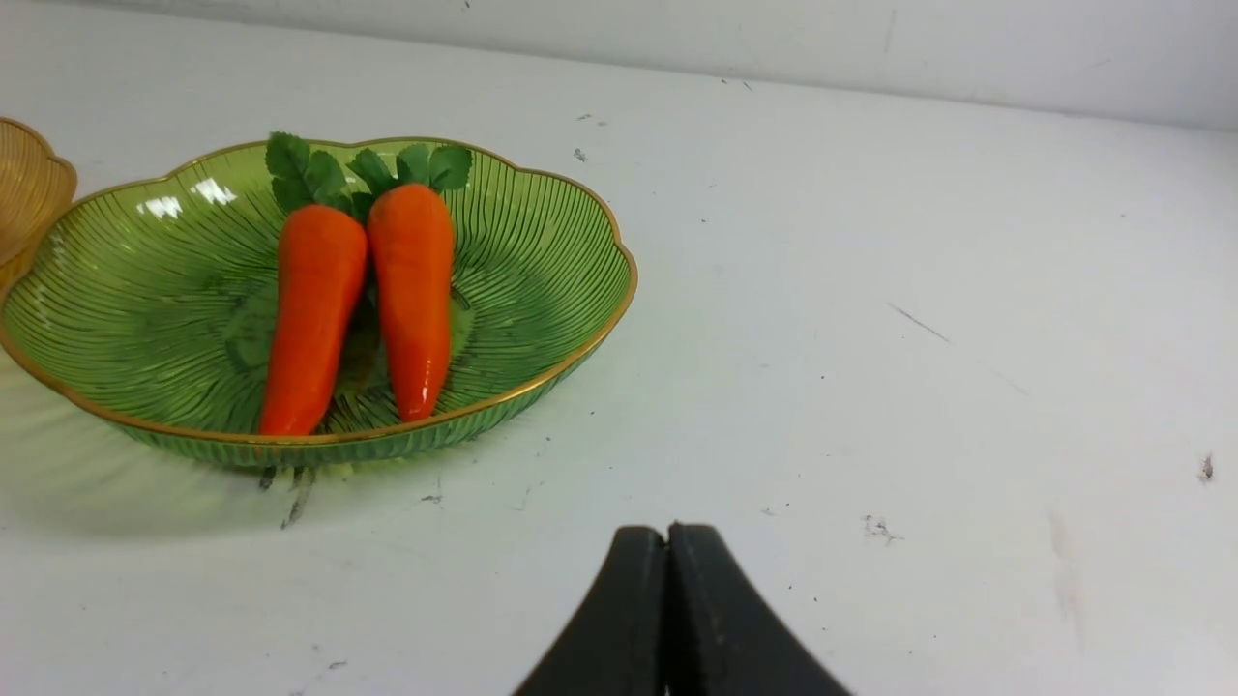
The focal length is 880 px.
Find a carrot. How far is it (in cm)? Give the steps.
Position in the image: (410, 230)
Endpoints: (378, 307), (450, 296)
Span in pixels = sqrt((450 - 378)^2 + (307 - 296)^2) = 73 px
True span: about 3.1 cm
Distance from the camera = focal length * true span / span in pixels = 880 * 3.1 / 73 = 37.4 cm
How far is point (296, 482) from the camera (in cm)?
33.6
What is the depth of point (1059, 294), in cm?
48.7
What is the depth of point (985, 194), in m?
0.581
